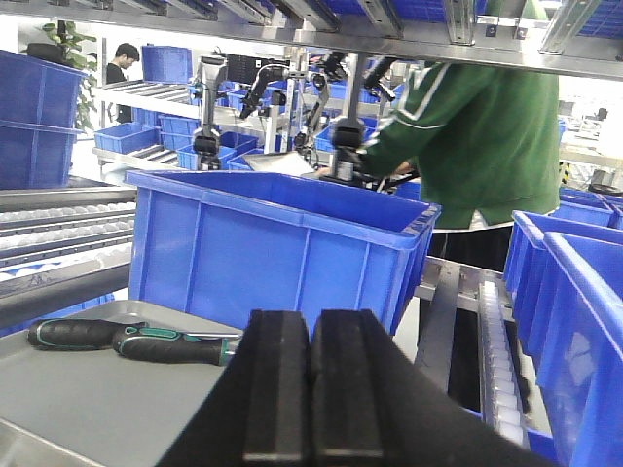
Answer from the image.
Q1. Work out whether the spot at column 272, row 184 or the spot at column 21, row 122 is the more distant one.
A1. spot at column 21, row 122

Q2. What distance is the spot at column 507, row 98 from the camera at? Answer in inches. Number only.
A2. 46.8

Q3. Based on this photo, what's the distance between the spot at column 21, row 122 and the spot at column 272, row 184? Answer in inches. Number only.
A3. 25.9

